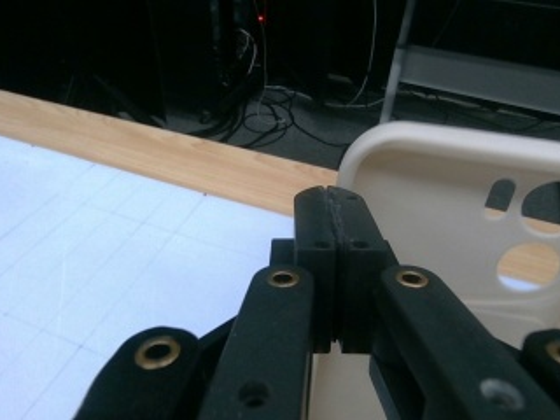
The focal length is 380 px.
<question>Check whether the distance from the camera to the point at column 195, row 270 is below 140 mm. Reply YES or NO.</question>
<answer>NO.</answer>
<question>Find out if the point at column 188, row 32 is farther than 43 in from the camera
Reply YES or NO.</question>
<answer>YES.</answer>
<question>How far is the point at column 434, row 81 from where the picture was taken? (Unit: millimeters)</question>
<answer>Around 1480 mm.</answer>
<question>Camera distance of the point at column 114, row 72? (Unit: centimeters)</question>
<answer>Around 144.5 cm.</answer>
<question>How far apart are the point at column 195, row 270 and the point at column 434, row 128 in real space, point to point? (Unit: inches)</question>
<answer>Around 8.7 in.</answer>
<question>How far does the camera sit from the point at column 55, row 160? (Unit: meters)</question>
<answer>Around 0.373 m.</answer>
